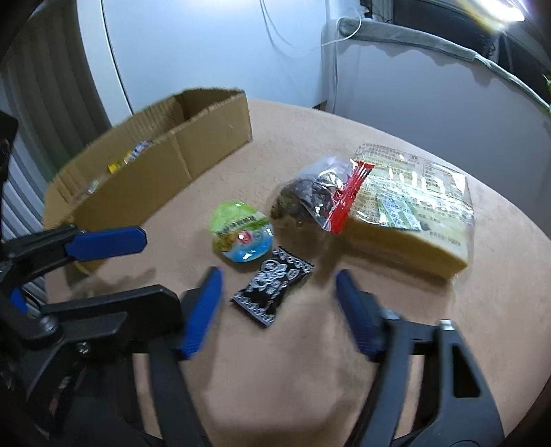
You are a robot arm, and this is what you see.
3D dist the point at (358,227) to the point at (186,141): 16 centimeters
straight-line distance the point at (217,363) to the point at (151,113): 34 centimeters
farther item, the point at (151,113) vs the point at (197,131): The point at (151,113)
